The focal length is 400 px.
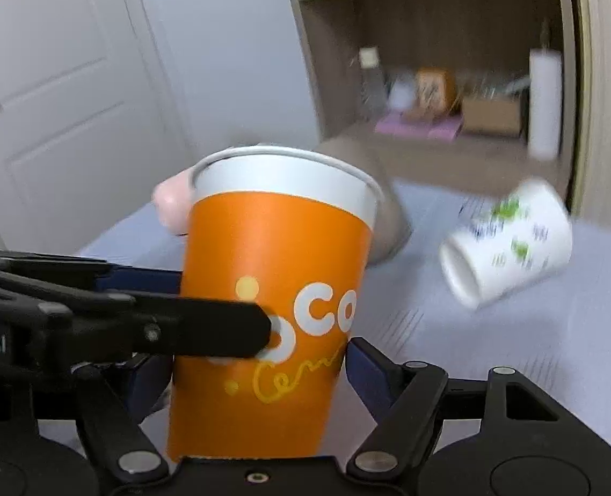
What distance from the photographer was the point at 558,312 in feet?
0.781

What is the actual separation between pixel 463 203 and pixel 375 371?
30.3cm

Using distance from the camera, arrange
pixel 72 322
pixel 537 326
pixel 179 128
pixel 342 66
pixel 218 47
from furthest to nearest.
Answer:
1. pixel 179 128
2. pixel 218 47
3. pixel 342 66
4. pixel 537 326
5. pixel 72 322

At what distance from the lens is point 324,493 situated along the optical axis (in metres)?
0.051

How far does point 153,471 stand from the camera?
0.051 m

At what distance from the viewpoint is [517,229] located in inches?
9.06

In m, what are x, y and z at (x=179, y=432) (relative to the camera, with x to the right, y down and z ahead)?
(-0.041, 0.063, 0.119)

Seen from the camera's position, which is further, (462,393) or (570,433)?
(462,393)

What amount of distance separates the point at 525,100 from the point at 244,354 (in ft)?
2.481

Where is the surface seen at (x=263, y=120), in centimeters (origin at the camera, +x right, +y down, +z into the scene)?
(-13.7, -44.2, 132.9)

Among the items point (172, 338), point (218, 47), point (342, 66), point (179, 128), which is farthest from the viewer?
point (179, 128)

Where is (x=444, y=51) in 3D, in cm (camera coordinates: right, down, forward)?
(32.8, -44.3, 79.5)

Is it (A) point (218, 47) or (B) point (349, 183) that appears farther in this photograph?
(A) point (218, 47)

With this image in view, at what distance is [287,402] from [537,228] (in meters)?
0.198

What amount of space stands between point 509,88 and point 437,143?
0.692 ft

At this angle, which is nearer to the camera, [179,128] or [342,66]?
[342,66]

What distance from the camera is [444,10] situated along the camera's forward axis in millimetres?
735

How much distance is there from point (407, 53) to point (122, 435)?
0.969 meters

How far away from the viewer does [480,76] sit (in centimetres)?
78.0

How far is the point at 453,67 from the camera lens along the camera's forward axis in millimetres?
804

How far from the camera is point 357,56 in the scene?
81.3 centimetres

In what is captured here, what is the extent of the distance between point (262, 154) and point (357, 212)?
0.038 meters

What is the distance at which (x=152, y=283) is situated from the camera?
0.591 ft
